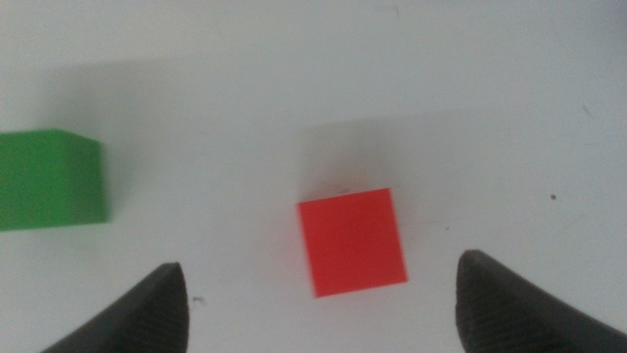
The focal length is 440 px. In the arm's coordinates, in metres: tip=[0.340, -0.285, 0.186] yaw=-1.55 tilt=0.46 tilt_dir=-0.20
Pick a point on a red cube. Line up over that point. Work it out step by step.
Red cube: at (352, 241)
Where the gripper would land: (296, 248)
Error right in the picture ~ 0.026 m
Error up in the picture ~ 0.006 m
Picture right, in the arm's axes = (cos(yaw), sin(yaw)) = (cos(-1.55), sin(-1.55)) = (0.021, -1.000)
Picture up, in the arm's axes = (-sin(yaw), cos(yaw)) = (1.000, 0.021)
Move = error right * picture right + error up * picture up = 0.026 * (0.021, -1.000) + 0.006 * (1.000, 0.021) = (0.007, -0.026) m
Target = tip + move = (0.340, -0.285) + (0.007, -0.026) = (0.347, -0.311) m
Distance to move = sqrt(0.007**2 + (-0.026)**2) = 0.027 m
Lined up before moving (within 0.02 m)? 0.027 >= 0.02, so no
